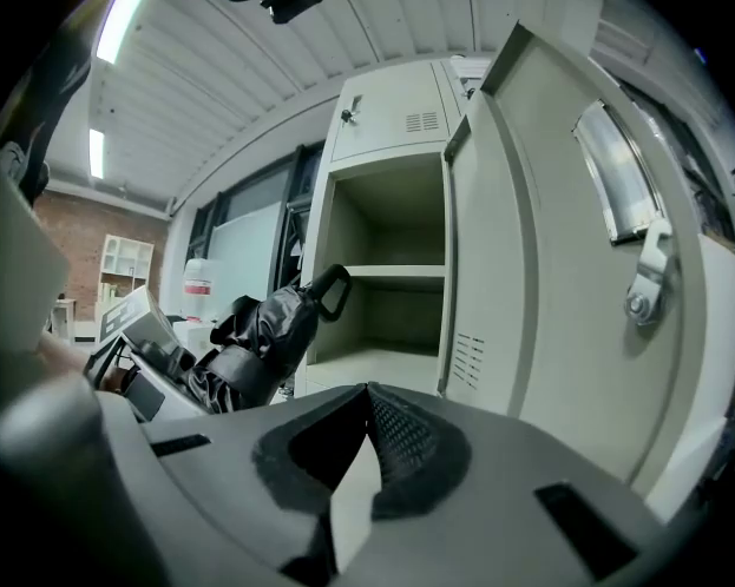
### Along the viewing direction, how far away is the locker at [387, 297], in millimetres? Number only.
674

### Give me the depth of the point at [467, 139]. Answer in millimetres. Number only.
193

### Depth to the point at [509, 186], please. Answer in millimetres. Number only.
123

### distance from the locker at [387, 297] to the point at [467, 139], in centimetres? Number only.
54.5

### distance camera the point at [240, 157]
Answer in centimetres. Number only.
152.1

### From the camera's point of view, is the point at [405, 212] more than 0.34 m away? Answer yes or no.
Yes

